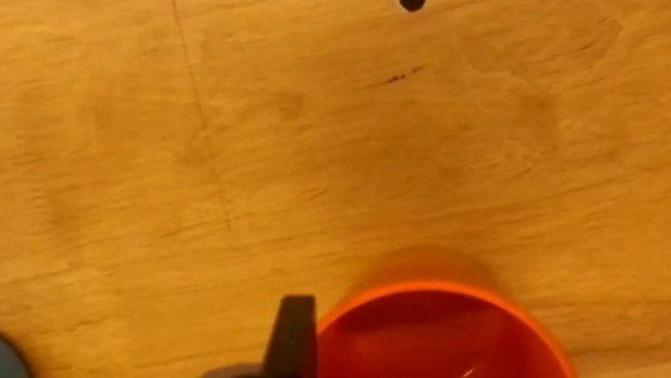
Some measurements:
the point at <531, 370> or the point at <116, 209> in front = point at <531, 370>
the point at <296, 268> depth value (inches) = 10.1
the point at <419, 144> z distance from camera (inches) = 9.7
the point at <531, 370> ↔ the point at <123, 25> distance (inches) = 7.2
depth reading for the point at <618, 97> (inches) = 9.2
the point at <376, 186> / the point at <116, 209> distance (inches) = 3.8
